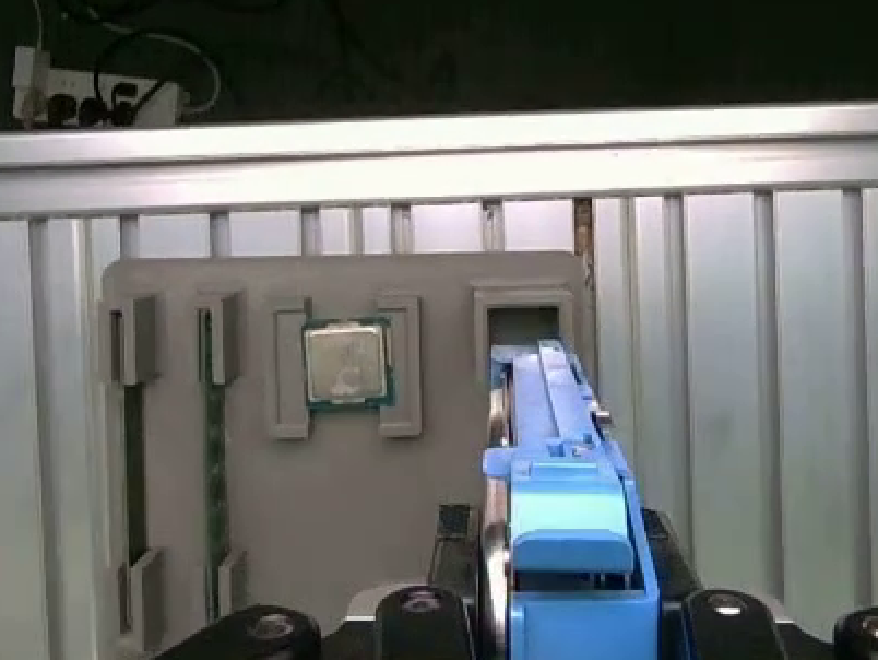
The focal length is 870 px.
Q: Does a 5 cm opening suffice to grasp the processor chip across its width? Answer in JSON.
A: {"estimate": true}
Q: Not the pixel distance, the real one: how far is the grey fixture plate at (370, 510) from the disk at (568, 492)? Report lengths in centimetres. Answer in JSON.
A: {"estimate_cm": 26.8}
